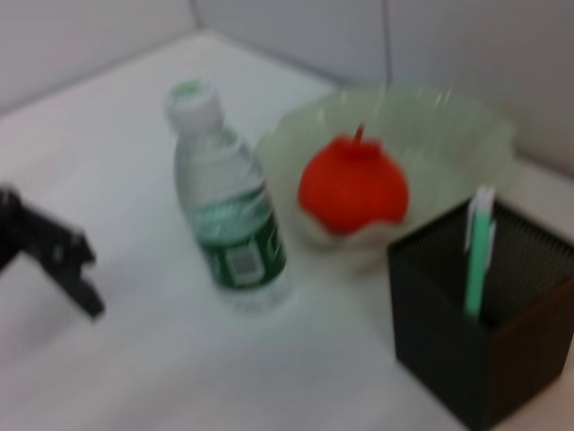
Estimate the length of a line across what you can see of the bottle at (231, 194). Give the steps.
Actual span ~ 5.5 cm
Endpoints: (182, 209), (264, 185)
Span in pixels = sqrt((264 - 182)**2 + (209 - 185)**2) = 85 px
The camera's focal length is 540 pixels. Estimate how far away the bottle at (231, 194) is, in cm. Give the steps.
Distance = focal length * actual span / span in pixels = 540 * 5.5 / 85 = 34.9 cm
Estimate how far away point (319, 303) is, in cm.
40.4
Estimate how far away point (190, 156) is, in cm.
32.9
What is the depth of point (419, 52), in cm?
53.2
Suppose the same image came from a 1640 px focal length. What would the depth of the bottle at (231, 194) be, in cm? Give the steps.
Distance = focal length * actual span / span in pixels = 1640 * 5.5 / 85 = 106.1 cm
